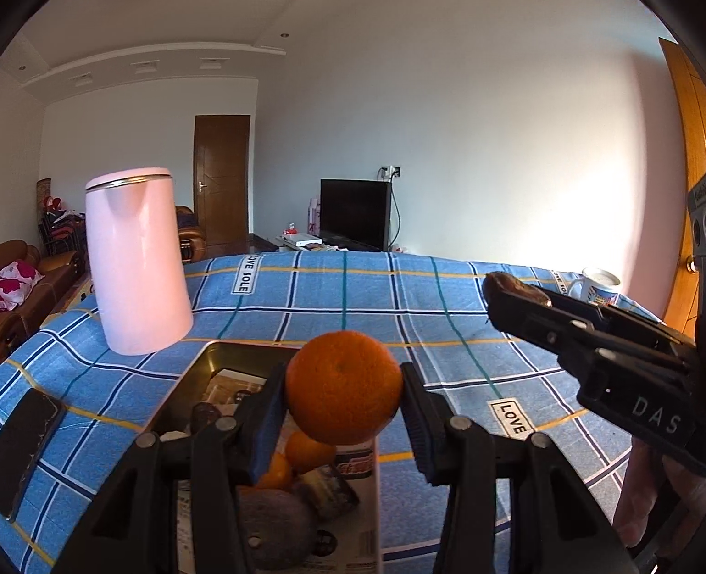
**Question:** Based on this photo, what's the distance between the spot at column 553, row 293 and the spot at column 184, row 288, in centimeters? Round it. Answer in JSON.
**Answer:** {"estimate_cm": 39}

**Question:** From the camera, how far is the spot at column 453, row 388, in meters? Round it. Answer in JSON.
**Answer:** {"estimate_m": 0.25}

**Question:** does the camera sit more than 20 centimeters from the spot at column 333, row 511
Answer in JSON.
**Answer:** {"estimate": false}

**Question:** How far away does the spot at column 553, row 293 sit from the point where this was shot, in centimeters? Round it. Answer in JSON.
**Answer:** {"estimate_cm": 13}

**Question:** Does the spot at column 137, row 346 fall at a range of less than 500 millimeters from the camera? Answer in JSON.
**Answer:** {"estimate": true}

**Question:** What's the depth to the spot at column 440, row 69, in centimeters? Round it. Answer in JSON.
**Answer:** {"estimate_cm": 122}

